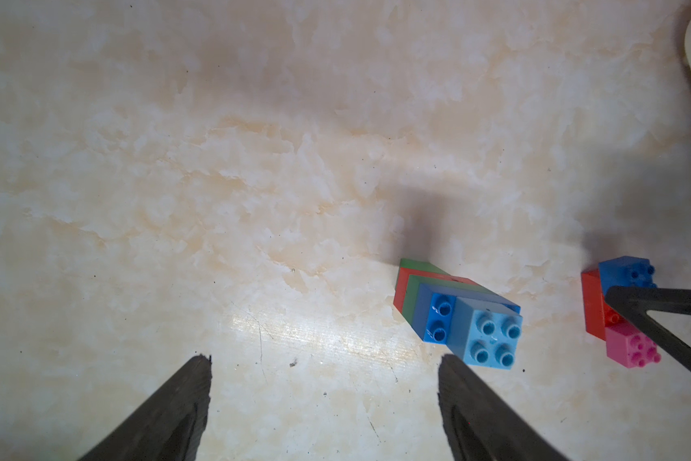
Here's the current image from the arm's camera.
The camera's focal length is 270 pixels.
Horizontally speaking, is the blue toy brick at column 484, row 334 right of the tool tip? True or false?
True.
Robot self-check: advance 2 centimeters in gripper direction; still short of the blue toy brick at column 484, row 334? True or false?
True.
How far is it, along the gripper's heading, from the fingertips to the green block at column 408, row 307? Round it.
4 inches.
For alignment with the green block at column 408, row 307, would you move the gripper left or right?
Right.
